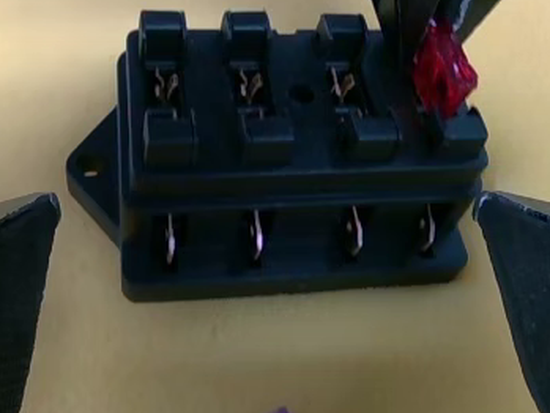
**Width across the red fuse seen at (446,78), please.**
0.010 m

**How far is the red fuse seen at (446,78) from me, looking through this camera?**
0.107 m

